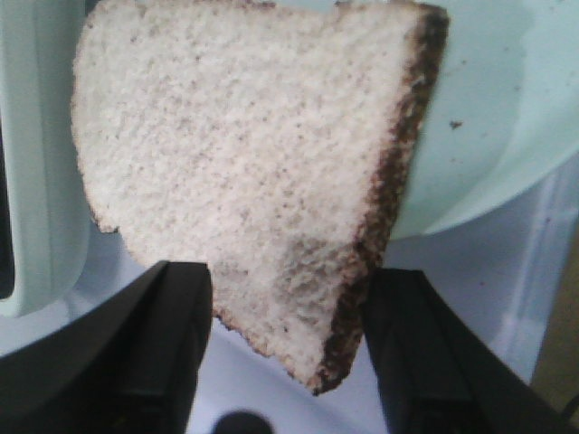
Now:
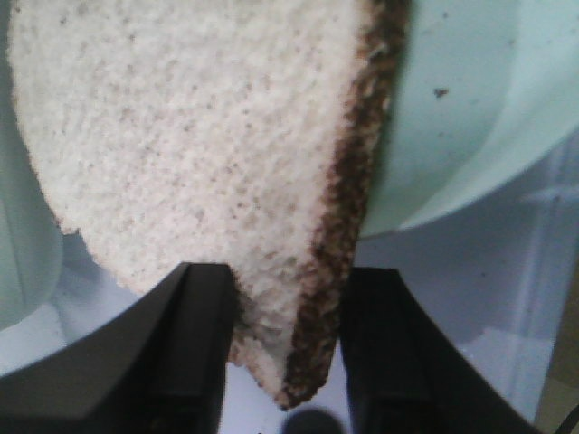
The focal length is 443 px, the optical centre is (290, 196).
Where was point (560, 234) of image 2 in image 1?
[550, 251]
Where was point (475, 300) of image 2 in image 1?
[473, 307]
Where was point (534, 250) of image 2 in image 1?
[527, 264]
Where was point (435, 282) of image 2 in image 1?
[439, 289]
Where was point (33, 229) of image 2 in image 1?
[64, 222]
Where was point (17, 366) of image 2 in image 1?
hidden
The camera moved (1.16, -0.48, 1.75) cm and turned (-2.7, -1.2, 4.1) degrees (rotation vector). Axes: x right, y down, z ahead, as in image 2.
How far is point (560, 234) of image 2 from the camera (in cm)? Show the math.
In image 1: (550, 251)
Lens distortion: small
Without the rotation = (550, 251) rotated by (2.7, 1.2, -4.1) degrees = (564, 211)
Shift in y = 211 − 234 = -23 px
Pixels from centre = 211 − 196 = 15 px
Depth = (focal length × move down − pixels from centre × move ahead) / shift = (443 × (-0.48) − 15 × 1.75) / (-23) = (-212.64 − 26.25) / (-23) = -238.89 / (-23) = 10.4 cm
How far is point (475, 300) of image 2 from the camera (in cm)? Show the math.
In image 1: (473, 307)
Lens distortion: small
Without the rotation = (473, 307) rotated by (2.7, 1.2, -4.1) degrees = (489, 272)
Shift in y = 272 − 300 = -28 px
Pixels from centre = 272 − 196 = 76 px
Depth = (focal length × move down − pixels from centre × move ahead) / shift = (443 × (-0.48) − 76 × 1.75) / (-28) = (-212.64 − 133) / (-28) = -345.64 / (-28) = 12.3 cm
